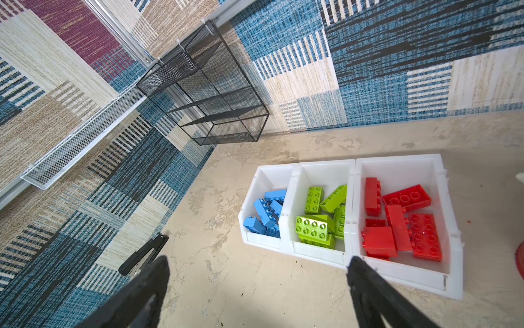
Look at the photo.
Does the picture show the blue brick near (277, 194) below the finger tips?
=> No
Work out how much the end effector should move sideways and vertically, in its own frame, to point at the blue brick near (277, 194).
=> Right: 0.051 m, down: 0.192 m
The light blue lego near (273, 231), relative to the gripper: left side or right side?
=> Right
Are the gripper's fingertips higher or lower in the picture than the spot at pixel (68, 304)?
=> Higher
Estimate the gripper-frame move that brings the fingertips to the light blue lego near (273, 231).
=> Right: 0.039 m, down: 0.247 m, forward: 0.259 m
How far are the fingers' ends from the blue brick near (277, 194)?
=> Approx. 0.379 m
